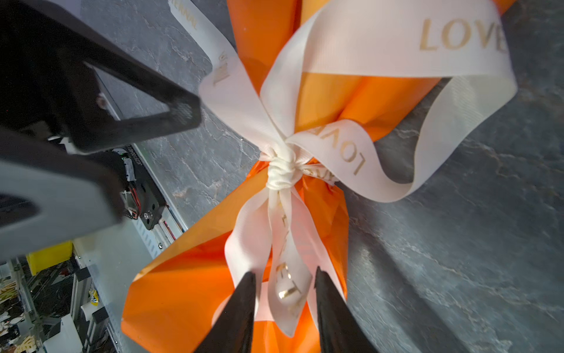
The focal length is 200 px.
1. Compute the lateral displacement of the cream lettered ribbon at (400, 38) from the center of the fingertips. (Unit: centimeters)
4.2 cm right or so.
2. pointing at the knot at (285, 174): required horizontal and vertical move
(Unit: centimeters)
0.1 cm right and 3.8 cm up in the gripper frame.
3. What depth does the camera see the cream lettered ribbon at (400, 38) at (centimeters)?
7.1 cm from the camera.
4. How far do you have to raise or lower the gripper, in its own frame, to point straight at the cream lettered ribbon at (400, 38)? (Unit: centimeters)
The TCP, moving up or down in the gripper frame to center on the cream lettered ribbon at (400, 38), needs to go 9.5 cm up.
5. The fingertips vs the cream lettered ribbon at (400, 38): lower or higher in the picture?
In the picture, the fingertips appear lower than the cream lettered ribbon at (400, 38).
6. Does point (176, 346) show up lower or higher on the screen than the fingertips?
In the image, point (176, 346) appears lower than the fingertips.
